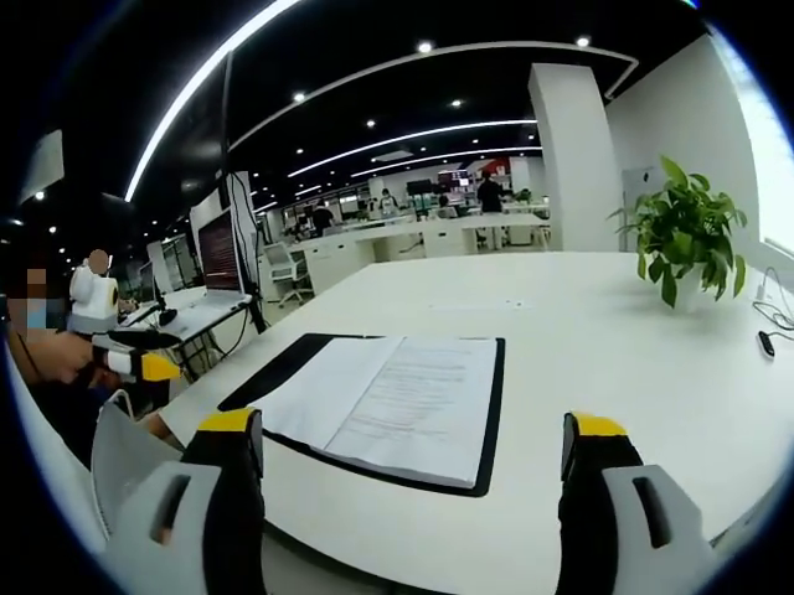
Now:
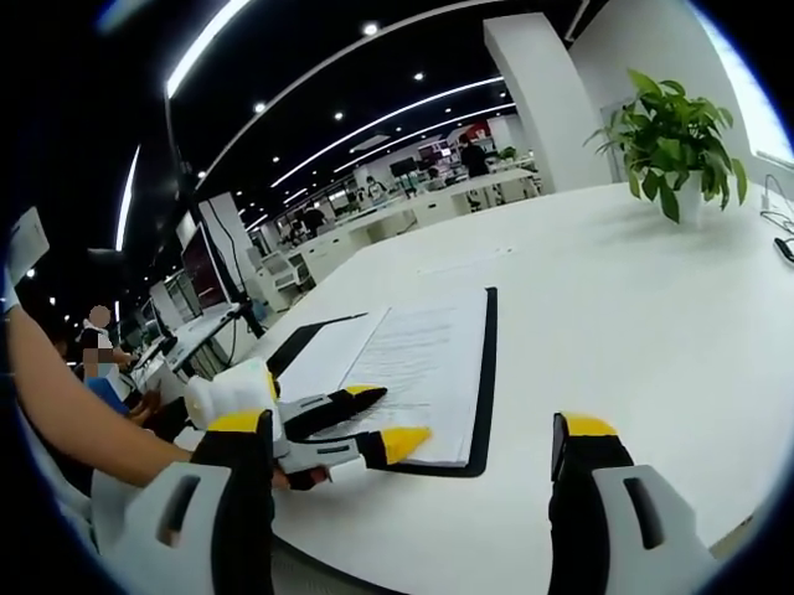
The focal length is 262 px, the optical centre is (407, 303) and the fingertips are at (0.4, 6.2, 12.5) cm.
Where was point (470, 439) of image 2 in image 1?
[477, 467]
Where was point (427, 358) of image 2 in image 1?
[441, 393]
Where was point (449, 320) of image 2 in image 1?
[463, 362]
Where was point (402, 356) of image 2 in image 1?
[417, 386]
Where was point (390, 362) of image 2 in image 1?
[405, 389]
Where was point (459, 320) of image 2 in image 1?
[472, 364]
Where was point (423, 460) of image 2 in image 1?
[434, 479]
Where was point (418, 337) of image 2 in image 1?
[433, 372]
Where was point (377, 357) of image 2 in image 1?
[393, 382]
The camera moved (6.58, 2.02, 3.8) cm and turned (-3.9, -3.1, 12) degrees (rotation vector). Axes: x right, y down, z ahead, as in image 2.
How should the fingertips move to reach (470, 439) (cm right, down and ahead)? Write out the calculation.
Match in image 1: (477, 467)
Lens distortion: too large to triangulate
Depth by eye ≈ 19.8 cm
Right of the camera ≈ 5.4 cm
Down from the camera ≈ 11.6 cm
Offset = (right, down, depth) − fingertips = (5.4, 11.6, 19.8) − (0.4, 6.2, 12.5) = (5.0, 5.4, 7.3) cm
Is that point where the fingertips would close? no
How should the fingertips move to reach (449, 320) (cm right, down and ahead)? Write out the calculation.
Match in image 1: (463, 362)
Lens distortion: small
With the camera's turn undone = (463, 362) rotated by (3.9, 3.1, -12) degrees = (486, 330)
Parallax in x = 486 − 449 = 37 px
Pixels from centre = 486 − 407 = 79 px
Depth = (focal length × move right − pixels from centre × move ahead) / parallax = (262 × 6.58 − 79 × 3.8) / 37 = (1723.96 − 300.2) / 37 = 1423.76 / 37 = 38.5 cm
Right of the camera = (x − centre x) × depth / focal length = (449 − 407) × 38.5 / 262 = 6.2 cm
Down from the camera = (y − centre y) × depth / focal length = (320 − 303) × 38.5 / 262 = 2.5 cm
Offset = (right, down, depth) − fingertips = (6.2, 2.5, 38.5) − (0.4, 6.2, 12.5) = (5.8, -3.7, 26.0) cm
Is that point where the fingertips would close? no
